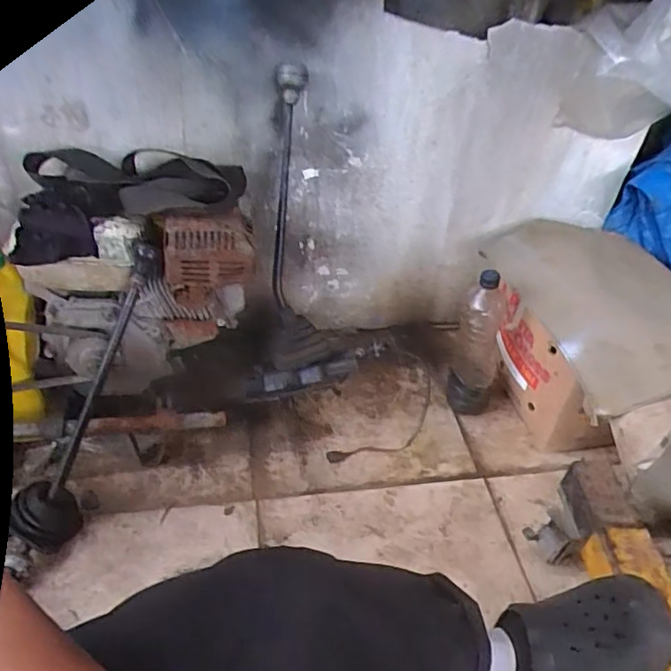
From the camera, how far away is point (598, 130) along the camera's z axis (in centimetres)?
106.8

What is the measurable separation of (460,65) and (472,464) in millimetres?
687

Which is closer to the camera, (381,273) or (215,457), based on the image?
(215,457)

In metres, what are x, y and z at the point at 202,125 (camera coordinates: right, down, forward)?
(-0.230, -0.364, 1.011)

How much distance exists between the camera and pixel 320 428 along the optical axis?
3.610 ft

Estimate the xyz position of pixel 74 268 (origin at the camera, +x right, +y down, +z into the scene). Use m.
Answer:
(-0.381, -0.098, 0.854)

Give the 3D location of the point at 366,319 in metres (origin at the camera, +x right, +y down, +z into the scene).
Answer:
(0.069, -0.037, 1.314)

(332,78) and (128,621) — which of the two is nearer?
(128,621)

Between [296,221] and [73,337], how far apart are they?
17.65 inches

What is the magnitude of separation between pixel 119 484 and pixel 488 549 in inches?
24.32

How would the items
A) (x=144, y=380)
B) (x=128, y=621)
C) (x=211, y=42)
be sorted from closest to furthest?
1. (x=128, y=621)
2. (x=211, y=42)
3. (x=144, y=380)

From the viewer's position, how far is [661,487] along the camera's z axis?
0.94m

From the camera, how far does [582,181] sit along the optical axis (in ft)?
3.81

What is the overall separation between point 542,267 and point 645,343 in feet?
0.88

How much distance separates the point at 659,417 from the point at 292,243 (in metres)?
0.69

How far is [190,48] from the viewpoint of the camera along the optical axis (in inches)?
35.36

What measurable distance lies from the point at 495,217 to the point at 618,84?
32.7 cm

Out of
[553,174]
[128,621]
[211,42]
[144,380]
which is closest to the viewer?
[128,621]

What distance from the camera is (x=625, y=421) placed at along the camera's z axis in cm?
88.7

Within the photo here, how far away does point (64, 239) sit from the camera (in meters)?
0.83

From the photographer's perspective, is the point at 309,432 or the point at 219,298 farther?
the point at 309,432

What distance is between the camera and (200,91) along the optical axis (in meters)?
0.96

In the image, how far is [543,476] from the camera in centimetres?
104.6
